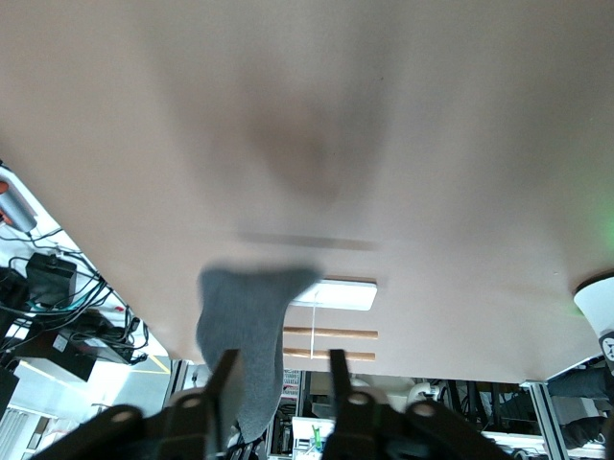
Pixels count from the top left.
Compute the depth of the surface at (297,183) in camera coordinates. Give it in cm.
50 centimetres.
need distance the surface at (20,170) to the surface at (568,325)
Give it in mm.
997 millimetres.
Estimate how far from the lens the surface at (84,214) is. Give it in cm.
60 centimetres.
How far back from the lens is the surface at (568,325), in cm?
74 centimetres.
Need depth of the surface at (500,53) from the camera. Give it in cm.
34 centimetres.
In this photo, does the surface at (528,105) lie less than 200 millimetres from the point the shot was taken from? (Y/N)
N.
